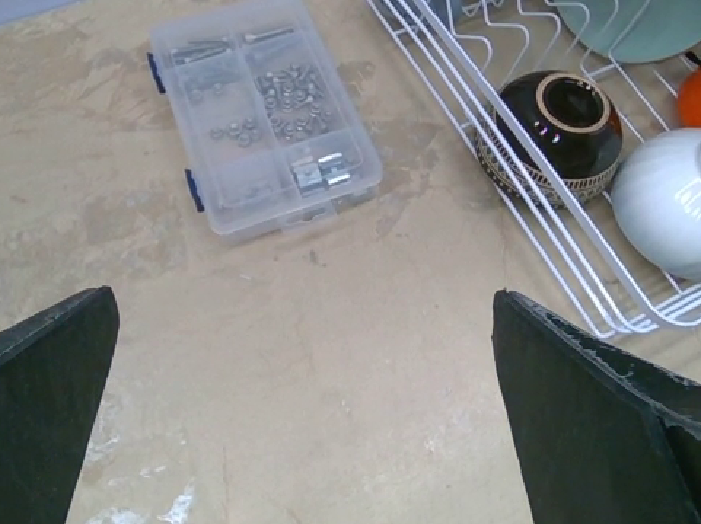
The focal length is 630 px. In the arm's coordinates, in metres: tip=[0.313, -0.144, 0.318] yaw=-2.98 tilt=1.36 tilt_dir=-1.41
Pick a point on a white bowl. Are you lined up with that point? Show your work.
White bowl: pixel (695, 194)
Spot straight below the gripper: (311, 466)
Error right in the image ≈ 0.258 m
Error up in the image ≈ 0.162 m
Image right, in the arm's axes = (cos(yaw), sin(yaw)) = (cos(-2.98), sin(-2.98)) = (-0.987, -0.161)
Image up, in the arm's axes = (-sin(yaw), cos(yaw)) = (0.161, -0.987)
Move = error right × image right + error up × image up = 0.258 × (-0.987, -0.161) + 0.162 × (0.161, -0.987) = (-0.229, -0.201) m
Goal = tip + move = (0.313, -0.144) + (-0.229, -0.201) = (0.084, -0.345) m
Distance to move = √((-0.229)² + (-0.201)²) = 0.305 m
Lined up (within 0.02 m)? 0.305 ≥ 0.02, so no
